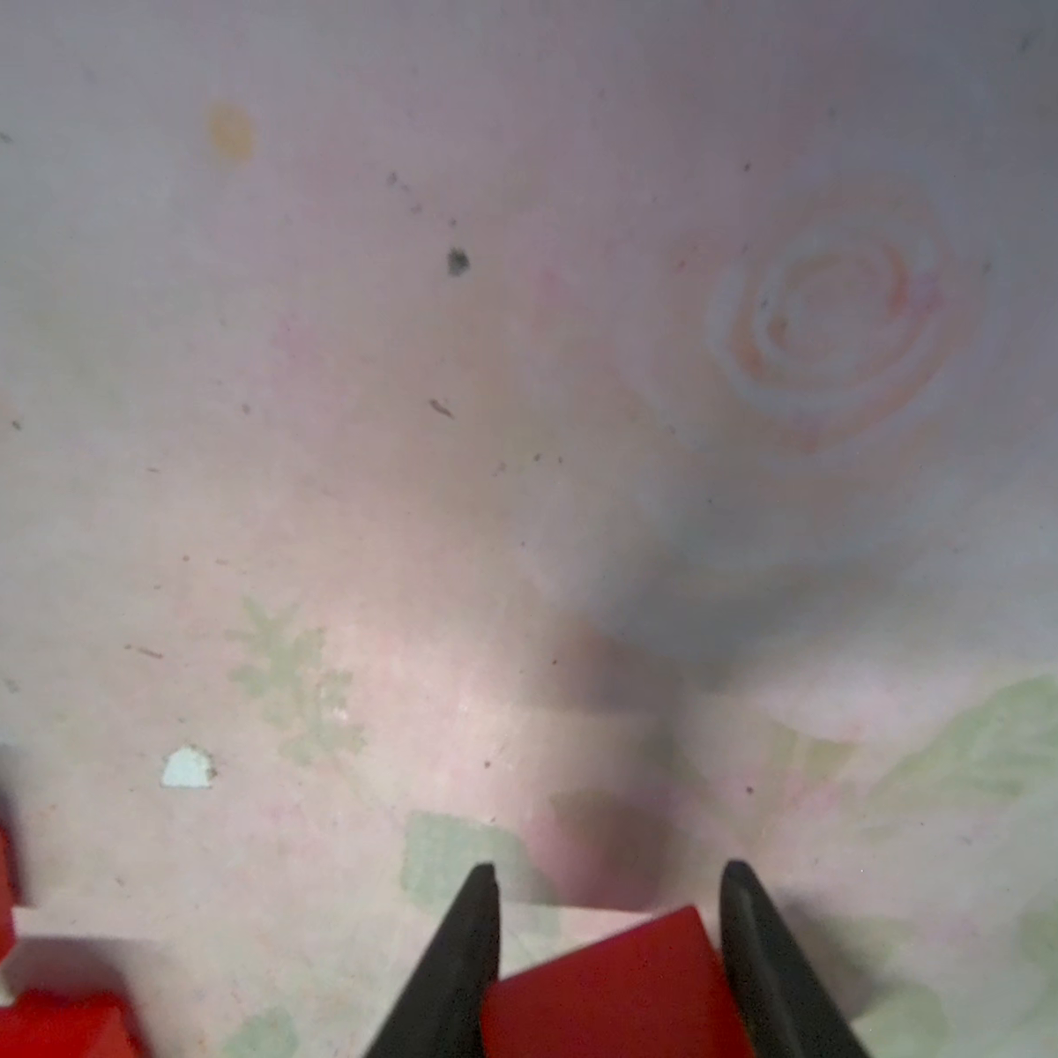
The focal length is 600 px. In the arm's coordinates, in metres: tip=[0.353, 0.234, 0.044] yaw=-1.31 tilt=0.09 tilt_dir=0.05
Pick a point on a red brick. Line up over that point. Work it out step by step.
Red brick: pixel (613, 989)
Spot straight below the gripper: (600, 888)
Error right in the image ≈ 0.001 m
Error up in the image ≈ 0.002 m
Image right, in the arm's axes = (cos(yaw), sin(yaw)) = (cos(-1.31), sin(-1.31)) = (0.258, -0.966)
Image up, in the arm's axes = (-sin(yaw), cos(yaw)) = (0.966, 0.258)
Move = error right × image right + error up × image up = 0.001 × (0.258, -0.966) + 0.002 × (0.966, 0.258) = (0.002, 0.000) m
New position = tip + move = (0.353, 0.234) + (0.002, 0.000) = (0.355, 0.234) m
Length of the move = √(0.002² + 0.000²) = 0.002 m
Lined up already (within 0.02 m)? 0.002 < 0.02, so yes
